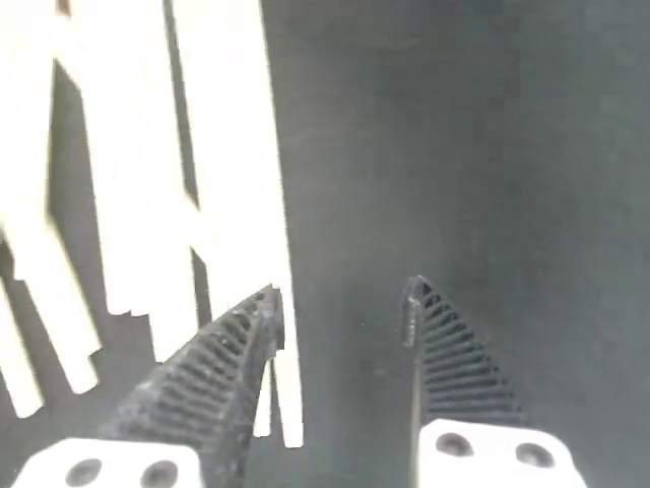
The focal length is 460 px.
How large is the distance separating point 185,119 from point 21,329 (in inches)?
3.62

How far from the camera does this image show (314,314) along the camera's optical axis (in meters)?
0.181

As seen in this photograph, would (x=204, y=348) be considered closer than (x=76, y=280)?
Yes

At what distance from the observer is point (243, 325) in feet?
0.381

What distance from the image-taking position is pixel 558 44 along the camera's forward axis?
190 mm

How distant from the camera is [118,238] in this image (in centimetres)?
16.1

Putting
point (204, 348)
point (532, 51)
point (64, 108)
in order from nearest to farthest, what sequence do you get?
point (204, 348)
point (64, 108)
point (532, 51)

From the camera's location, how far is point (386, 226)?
183 mm

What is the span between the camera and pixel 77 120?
0.505 feet

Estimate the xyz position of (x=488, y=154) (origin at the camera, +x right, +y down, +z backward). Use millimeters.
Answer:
(69, -34, -189)

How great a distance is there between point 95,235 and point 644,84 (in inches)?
9.17

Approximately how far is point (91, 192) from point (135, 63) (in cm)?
4.6

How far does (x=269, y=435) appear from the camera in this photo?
0.184 meters

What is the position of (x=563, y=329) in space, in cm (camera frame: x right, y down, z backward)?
(10.9, 4.2, -20.7)

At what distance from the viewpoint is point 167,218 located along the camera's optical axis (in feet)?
0.537

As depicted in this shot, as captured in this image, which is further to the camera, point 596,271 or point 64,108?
point 596,271

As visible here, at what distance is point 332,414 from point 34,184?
0.138 metres

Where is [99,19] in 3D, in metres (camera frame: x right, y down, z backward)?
(-0.072, -0.071, -0.151)

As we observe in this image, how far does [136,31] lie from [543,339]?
0.667 feet

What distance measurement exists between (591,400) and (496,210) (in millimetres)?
104

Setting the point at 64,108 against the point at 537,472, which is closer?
the point at 537,472

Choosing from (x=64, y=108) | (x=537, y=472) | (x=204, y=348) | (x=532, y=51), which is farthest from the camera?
(x=532, y=51)

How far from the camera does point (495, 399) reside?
90mm
